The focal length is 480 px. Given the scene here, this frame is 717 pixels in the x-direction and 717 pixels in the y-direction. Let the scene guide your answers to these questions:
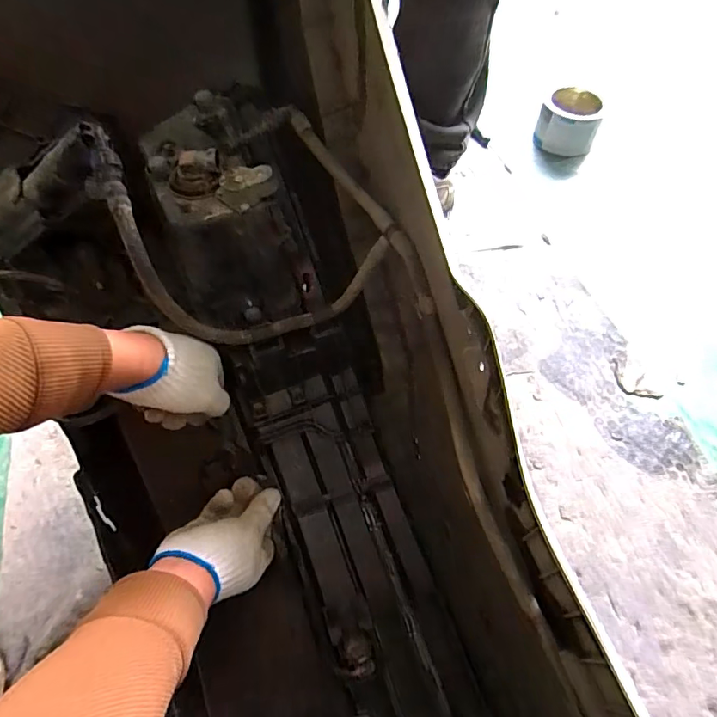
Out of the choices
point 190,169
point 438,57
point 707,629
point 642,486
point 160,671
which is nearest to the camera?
point 160,671

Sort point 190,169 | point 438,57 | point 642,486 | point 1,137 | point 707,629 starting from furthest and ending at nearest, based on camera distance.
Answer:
point 438,57 → point 642,486 → point 707,629 → point 1,137 → point 190,169

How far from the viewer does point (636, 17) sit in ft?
5.319

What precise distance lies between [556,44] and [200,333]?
149.4 cm

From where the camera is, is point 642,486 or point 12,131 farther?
point 642,486

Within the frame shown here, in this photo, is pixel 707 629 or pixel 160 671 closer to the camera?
pixel 160 671

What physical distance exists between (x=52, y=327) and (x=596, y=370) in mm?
711

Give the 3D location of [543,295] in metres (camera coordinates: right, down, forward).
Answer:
(0.319, -0.109, 0.822)

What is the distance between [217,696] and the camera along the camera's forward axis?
0.515 meters

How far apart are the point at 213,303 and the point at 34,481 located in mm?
404

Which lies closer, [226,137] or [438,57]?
[226,137]

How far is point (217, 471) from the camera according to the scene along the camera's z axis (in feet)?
1.924

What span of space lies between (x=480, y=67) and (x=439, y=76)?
2.38 inches

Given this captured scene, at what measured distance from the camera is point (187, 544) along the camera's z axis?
447 mm

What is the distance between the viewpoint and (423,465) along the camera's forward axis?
23.38 inches

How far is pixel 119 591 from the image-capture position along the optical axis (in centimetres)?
37.7

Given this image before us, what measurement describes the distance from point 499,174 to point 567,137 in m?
0.155

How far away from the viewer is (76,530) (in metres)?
0.617

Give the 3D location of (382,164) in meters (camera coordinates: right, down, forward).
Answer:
(0.024, -0.200, 0.494)

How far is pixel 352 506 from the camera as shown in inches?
22.01

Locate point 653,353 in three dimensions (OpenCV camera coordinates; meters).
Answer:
(0.476, -0.008, 0.771)

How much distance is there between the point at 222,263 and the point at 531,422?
0.480 m

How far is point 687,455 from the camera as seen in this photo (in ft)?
2.177
